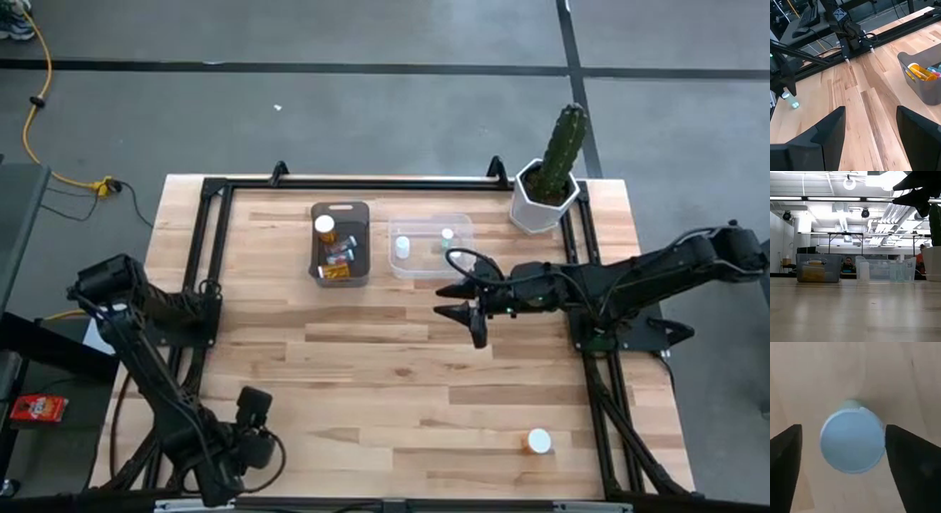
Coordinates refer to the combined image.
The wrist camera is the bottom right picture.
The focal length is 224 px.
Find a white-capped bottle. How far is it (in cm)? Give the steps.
Pixel: (851, 440)
Edge pixels: (829, 464), (877, 416)
Size in pixels = sqrt((877 - 829)^2 + (464 - 416)^2) = 68 px
Actual size: about 2.9 cm
Distance = focal length * actual size / size in pixels = 224 * 2.9 / 68 = 9.6 cm
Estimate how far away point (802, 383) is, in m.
0.15
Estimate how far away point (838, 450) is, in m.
0.10
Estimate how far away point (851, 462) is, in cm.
9.6
